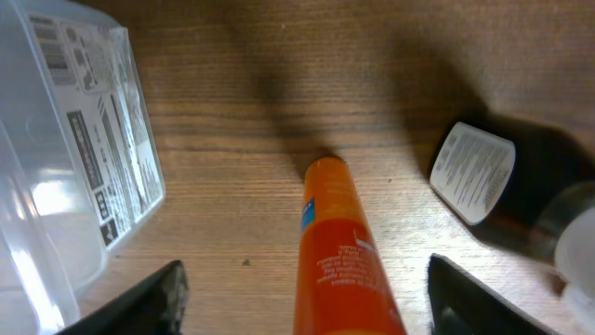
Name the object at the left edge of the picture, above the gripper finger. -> a clear plastic container with a label
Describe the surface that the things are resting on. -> a brown wood-grain surface
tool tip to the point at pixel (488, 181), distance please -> Approx. 0.087 metres.
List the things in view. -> clear plastic container, orange bottle-like object, dark object with a white label, white rounded object, gripper fingers
